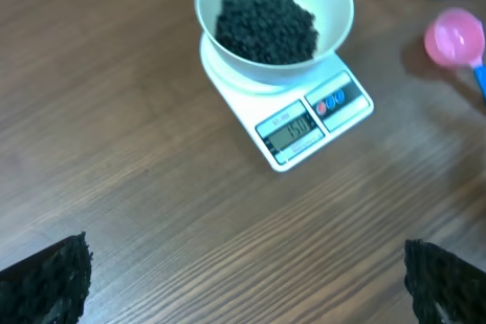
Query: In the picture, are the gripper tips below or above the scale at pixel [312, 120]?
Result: Below
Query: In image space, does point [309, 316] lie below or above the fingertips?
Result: Below
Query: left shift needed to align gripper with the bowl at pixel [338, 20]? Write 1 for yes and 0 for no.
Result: 0
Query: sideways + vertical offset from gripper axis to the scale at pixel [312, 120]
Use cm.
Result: Right 6.8 cm; down 8.9 cm
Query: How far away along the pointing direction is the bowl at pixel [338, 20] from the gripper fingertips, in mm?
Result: 329 mm
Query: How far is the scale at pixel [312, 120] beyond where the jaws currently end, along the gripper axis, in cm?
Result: 30.1 cm
